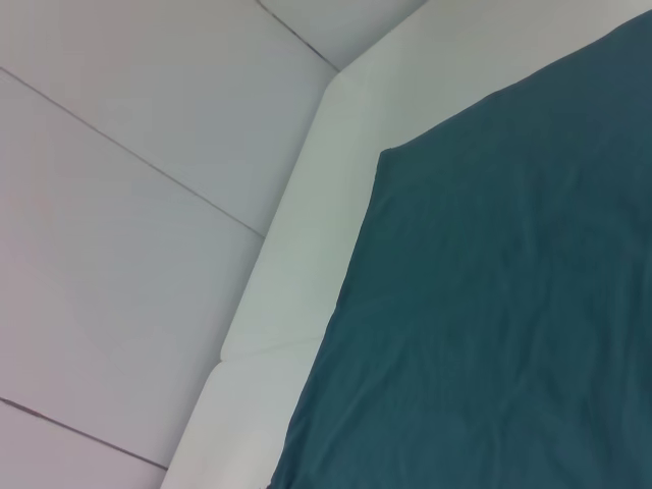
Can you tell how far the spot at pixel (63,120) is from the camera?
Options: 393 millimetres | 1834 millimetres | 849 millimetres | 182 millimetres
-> 849 millimetres
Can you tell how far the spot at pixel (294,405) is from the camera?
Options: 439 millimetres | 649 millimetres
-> 649 millimetres
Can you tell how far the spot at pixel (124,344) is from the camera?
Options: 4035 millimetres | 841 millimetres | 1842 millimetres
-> 841 millimetres
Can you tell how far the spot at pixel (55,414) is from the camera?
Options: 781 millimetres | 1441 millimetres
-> 781 millimetres
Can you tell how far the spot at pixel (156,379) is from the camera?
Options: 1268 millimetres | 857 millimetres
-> 857 millimetres
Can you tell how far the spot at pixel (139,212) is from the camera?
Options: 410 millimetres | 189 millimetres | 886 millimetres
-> 886 millimetres
